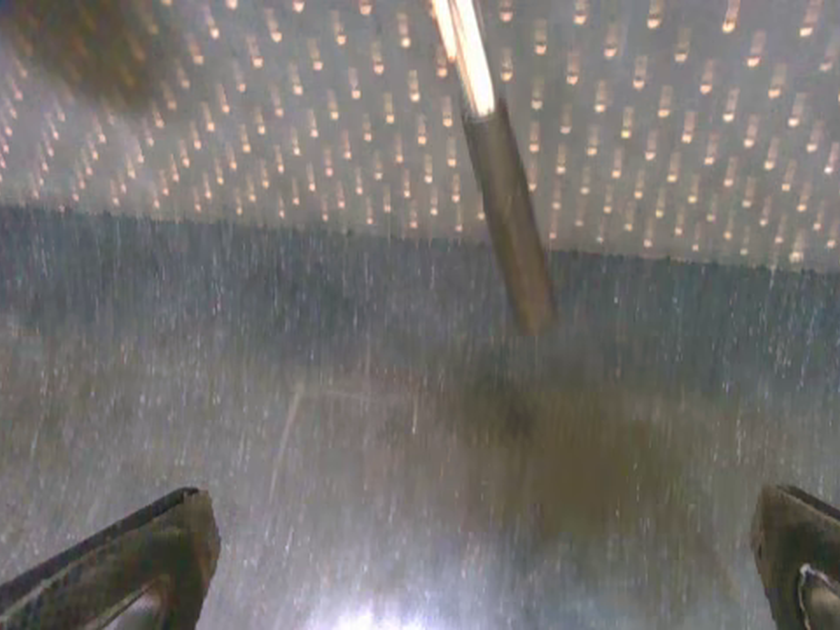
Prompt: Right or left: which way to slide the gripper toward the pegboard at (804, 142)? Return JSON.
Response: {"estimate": "right"}

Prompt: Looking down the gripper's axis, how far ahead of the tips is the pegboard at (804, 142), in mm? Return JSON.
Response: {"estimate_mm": 174}

